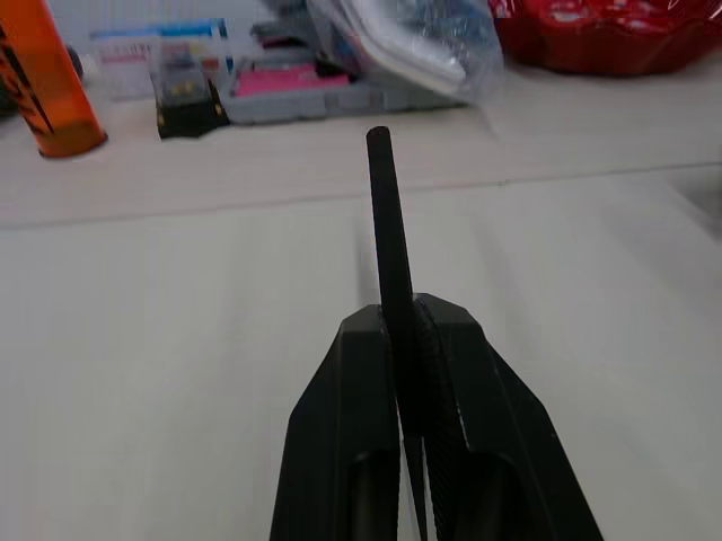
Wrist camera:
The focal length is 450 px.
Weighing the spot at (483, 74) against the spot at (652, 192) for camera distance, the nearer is the spot at (652, 192).
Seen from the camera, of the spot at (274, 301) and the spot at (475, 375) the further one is the spot at (274, 301).
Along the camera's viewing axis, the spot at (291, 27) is 0.39 metres out.
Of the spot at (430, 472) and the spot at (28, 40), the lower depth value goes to the spot at (430, 472).
